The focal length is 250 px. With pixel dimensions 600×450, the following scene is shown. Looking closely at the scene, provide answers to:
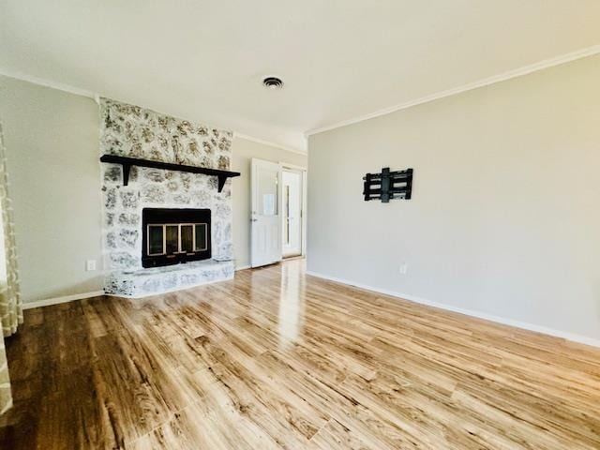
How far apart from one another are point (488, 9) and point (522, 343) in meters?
2.58

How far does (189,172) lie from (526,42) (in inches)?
155

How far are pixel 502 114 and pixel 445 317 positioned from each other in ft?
6.98

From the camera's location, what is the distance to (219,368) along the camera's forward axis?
1721mm

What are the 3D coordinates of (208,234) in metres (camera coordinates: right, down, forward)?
(-1.51, 0.16, 4.11)

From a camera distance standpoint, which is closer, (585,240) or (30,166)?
(585,240)

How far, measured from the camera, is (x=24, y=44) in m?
2.12

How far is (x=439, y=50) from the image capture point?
82.4 inches

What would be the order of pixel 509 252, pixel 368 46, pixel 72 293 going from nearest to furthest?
pixel 368 46 → pixel 509 252 → pixel 72 293

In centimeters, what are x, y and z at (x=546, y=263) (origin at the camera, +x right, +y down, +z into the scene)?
(226, 36, 229)

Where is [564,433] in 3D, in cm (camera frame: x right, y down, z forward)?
(134, 105, 126)

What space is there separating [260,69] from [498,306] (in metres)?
3.35

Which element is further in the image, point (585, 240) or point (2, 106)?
point (2, 106)

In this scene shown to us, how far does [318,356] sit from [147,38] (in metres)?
2.85

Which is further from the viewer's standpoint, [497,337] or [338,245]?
[338,245]

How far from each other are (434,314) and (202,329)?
7.87 ft

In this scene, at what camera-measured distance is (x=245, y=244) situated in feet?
15.3

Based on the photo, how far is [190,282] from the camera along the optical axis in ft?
11.5

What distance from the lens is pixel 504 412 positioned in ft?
4.57

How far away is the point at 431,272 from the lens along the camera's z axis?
2.97 metres

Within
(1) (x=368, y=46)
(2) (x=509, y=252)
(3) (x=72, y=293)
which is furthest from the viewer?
(3) (x=72, y=293)

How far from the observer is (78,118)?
293cm

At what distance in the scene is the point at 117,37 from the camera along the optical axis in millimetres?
2010
